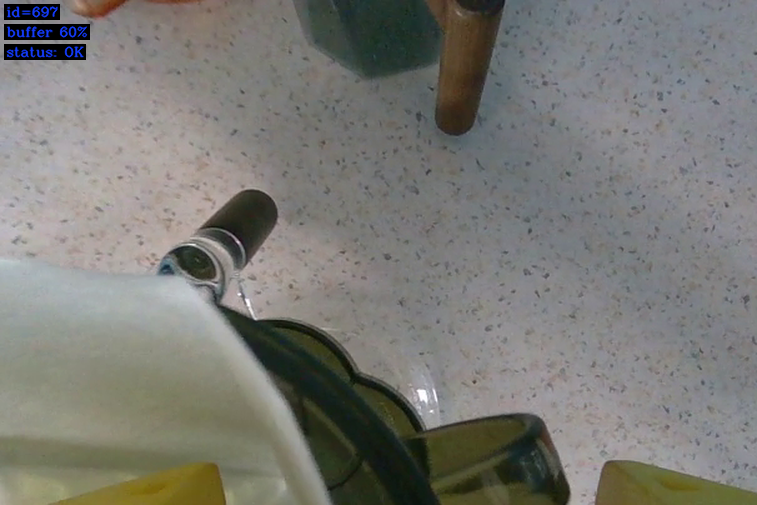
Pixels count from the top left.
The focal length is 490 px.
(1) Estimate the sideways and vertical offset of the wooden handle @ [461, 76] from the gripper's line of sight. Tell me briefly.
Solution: It needs 0.021 m to the right and 0.068 m up.
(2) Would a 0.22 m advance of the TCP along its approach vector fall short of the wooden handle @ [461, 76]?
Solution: no
